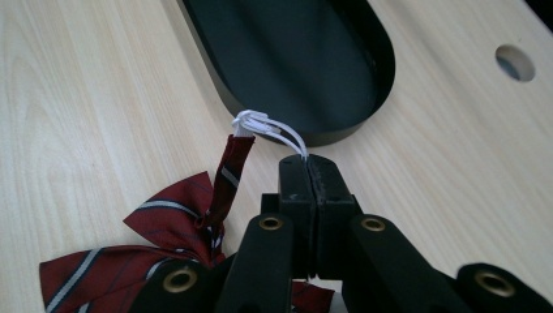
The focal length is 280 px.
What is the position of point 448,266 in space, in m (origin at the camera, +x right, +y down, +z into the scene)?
(0.134, 0.086, 0.219)

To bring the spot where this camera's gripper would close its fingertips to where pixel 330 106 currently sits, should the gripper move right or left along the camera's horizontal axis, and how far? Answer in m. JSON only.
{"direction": "right", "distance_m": 0.038}

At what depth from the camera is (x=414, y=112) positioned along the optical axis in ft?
0.867

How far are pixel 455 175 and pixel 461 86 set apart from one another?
99mm

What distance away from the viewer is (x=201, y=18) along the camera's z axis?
0.256 m

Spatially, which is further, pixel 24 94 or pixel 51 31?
pixel 51 31

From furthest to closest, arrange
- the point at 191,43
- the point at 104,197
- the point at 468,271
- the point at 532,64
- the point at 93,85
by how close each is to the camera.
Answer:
the point at 532,64 > the point at 191,43 > the point at 93,85 > the point at 104,197 > the point at 468,271

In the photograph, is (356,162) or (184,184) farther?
(356,162)

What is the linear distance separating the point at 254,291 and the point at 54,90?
0.242 metres

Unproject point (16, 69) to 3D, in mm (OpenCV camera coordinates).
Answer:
(-196, -66, 213)

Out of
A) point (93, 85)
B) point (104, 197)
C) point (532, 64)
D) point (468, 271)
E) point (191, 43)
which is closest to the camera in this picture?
point (468, 271)

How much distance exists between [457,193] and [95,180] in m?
0.286

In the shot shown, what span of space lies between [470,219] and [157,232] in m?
0.247

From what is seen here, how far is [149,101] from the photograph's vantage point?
8.77 inches

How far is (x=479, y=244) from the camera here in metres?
0.230

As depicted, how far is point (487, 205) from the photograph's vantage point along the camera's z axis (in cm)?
24.4

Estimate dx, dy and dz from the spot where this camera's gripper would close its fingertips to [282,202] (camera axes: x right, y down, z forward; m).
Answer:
(-0.007, 0.006, -0.036)

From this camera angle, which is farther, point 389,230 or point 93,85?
point 93,85

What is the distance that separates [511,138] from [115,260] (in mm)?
354

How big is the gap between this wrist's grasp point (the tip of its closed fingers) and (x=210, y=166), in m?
0.117

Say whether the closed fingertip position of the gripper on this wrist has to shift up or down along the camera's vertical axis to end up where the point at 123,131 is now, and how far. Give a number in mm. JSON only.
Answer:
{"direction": "up", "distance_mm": 25}

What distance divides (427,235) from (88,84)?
0.292m

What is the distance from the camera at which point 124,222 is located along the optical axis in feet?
0.616

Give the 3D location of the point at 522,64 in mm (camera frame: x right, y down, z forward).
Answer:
(282, -105, 322)

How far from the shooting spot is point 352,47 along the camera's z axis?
0.272 metres

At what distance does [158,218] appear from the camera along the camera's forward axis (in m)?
0.189

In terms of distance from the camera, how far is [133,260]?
0.177 metres
